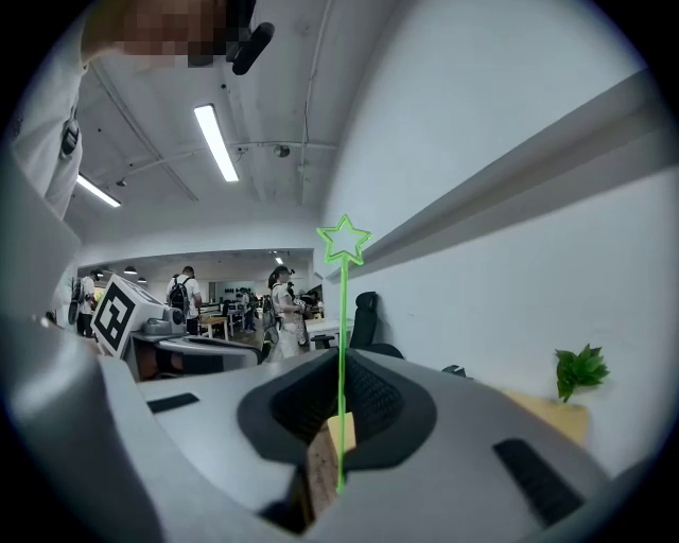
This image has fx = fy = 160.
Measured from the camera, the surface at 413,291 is 952 mm away.
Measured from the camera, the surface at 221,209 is 2995 mm away.
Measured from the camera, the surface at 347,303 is 2360 mm away.
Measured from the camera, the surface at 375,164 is 989 mm away.
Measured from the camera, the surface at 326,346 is 1598 mm away.
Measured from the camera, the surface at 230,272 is 4680 mm away.
